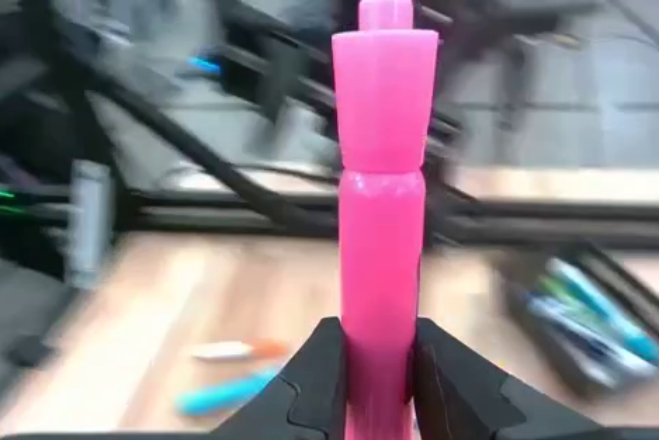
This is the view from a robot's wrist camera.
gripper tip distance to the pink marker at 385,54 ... 62 mm
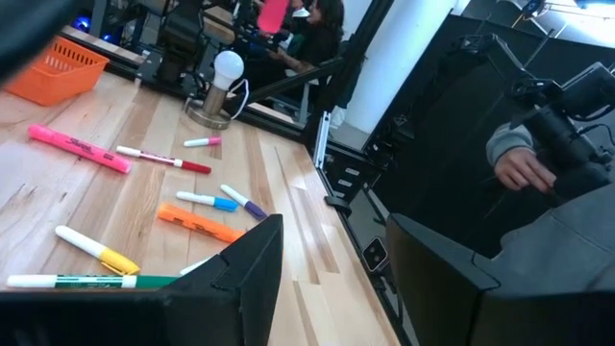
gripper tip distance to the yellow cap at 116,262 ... 276 mm
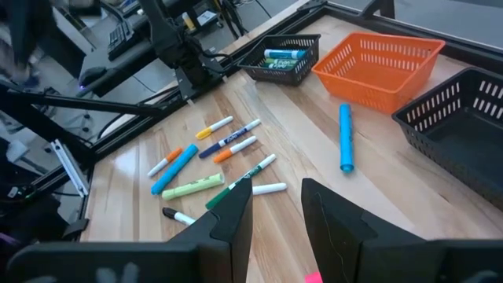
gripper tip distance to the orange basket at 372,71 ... 410 mm
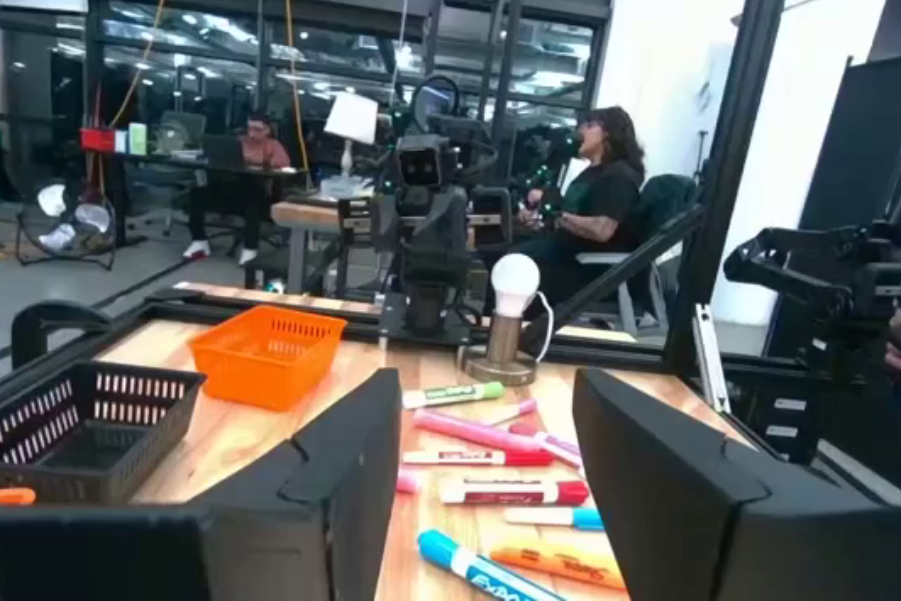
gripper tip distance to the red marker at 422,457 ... 386 mm
